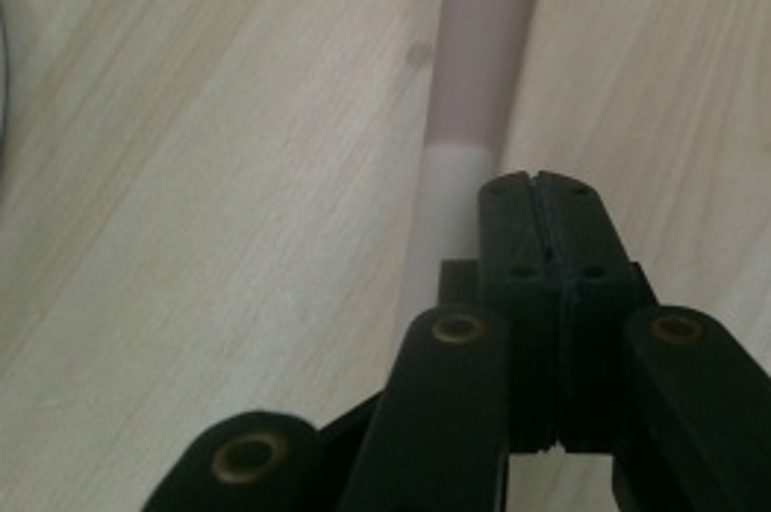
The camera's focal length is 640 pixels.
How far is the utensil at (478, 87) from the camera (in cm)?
14.1
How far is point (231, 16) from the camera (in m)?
0.139
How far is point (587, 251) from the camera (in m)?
0.080
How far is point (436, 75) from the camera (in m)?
0.140
